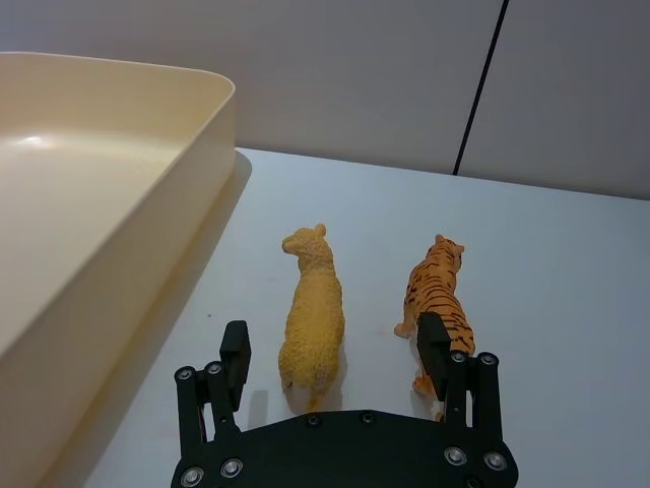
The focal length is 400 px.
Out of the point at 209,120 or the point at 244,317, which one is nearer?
the point at 244,317

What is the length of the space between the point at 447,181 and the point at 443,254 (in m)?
0.194

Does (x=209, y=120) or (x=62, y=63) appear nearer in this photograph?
(x=209, y=120)

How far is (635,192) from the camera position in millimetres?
426

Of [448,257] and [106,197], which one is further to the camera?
[106,197]

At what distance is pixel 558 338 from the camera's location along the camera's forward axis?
0.254 m

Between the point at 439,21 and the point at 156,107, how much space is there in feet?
0.863

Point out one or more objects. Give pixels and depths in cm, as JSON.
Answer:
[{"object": "white table", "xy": [547, 265], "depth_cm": 31.2}]

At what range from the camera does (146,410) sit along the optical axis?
198 millimetres

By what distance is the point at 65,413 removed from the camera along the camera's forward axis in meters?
0.169

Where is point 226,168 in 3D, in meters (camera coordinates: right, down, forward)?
(-0.084, -0.063, 0.335)

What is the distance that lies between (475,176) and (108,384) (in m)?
0.380

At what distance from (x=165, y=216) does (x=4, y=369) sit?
4.48 inches

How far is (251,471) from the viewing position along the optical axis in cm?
10.0

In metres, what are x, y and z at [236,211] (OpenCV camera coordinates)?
(-0.075, -0.026, 0.328)

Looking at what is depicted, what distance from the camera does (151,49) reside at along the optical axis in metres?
0.373

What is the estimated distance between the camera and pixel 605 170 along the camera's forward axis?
0.413 m

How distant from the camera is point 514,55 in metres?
0.352
